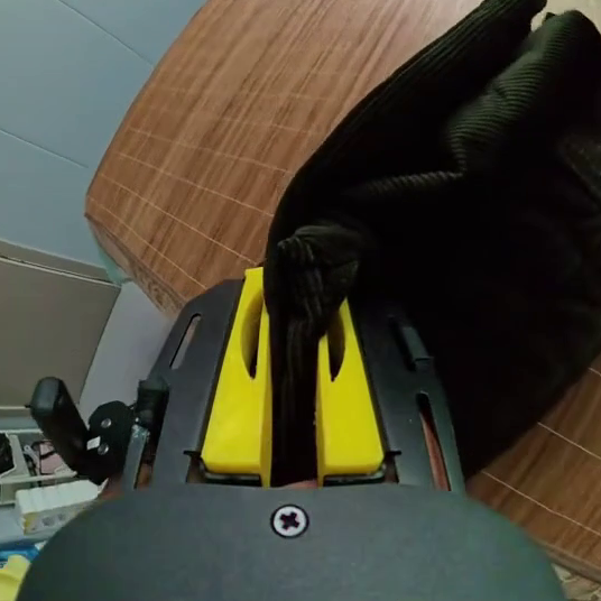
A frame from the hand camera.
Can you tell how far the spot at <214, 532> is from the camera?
Estimated at 4.4 cm.
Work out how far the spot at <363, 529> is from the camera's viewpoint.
It's 4.5 cm away.
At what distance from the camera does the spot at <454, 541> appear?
The depth is 4.2 cm.
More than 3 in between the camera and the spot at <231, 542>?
No
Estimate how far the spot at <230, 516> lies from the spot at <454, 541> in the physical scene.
4.0 cm or so.
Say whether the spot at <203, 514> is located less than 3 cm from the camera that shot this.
No
